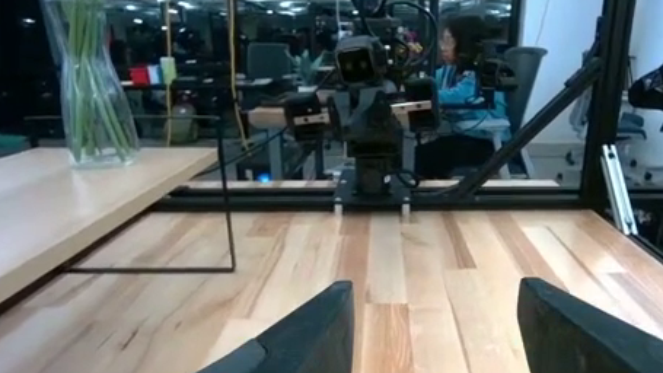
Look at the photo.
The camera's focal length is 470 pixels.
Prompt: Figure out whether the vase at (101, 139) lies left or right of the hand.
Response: left

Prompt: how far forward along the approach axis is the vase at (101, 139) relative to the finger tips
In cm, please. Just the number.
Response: 32.9

